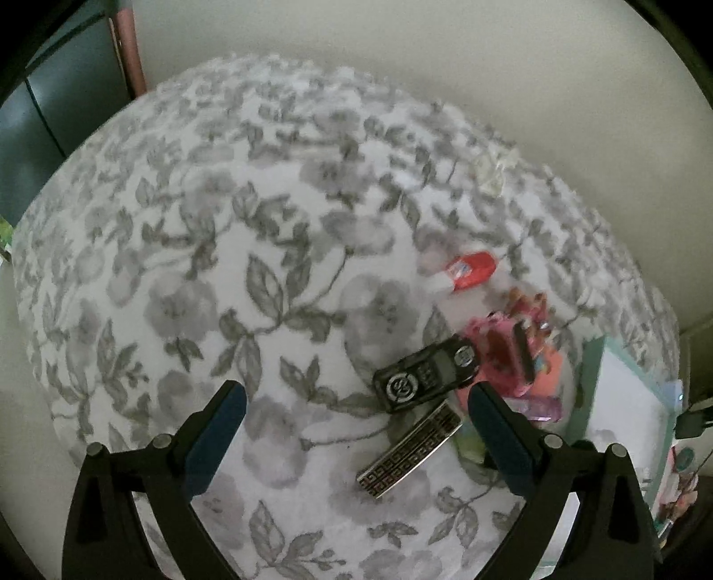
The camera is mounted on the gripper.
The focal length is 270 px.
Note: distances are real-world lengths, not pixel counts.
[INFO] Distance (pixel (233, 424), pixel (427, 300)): 17.0 centimetres
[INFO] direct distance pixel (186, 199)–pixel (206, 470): 26.3 centimetres
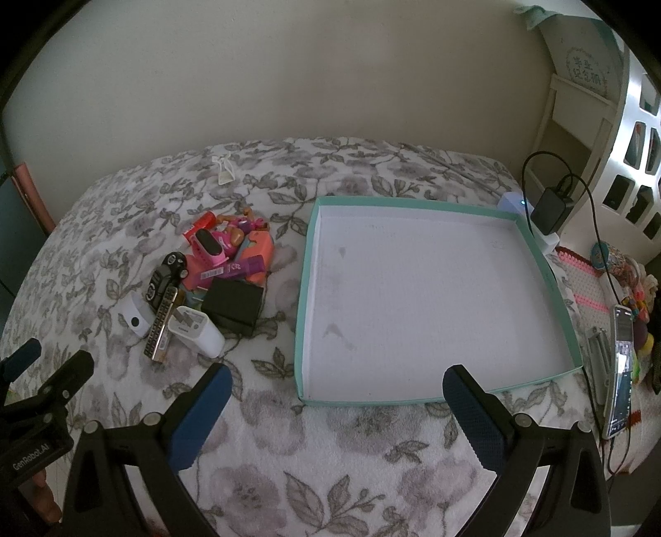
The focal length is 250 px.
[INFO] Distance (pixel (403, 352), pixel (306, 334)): 8.9 centimetres
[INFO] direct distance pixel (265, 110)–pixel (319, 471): 64.4 centimetres
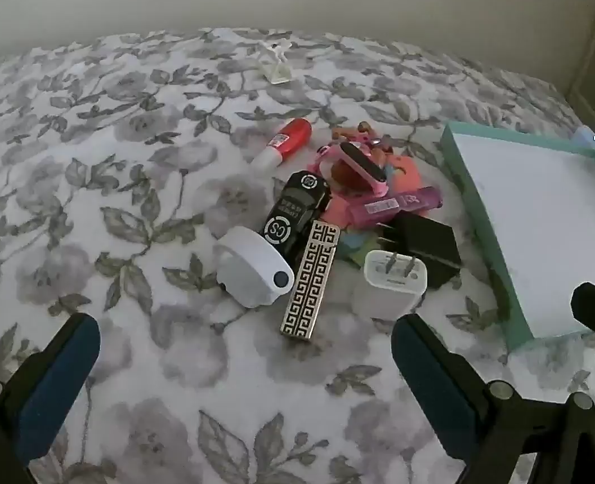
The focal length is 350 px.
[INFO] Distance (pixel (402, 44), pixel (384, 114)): 24.7 centimetres
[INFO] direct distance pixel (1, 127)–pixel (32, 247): 26.3 centimetres
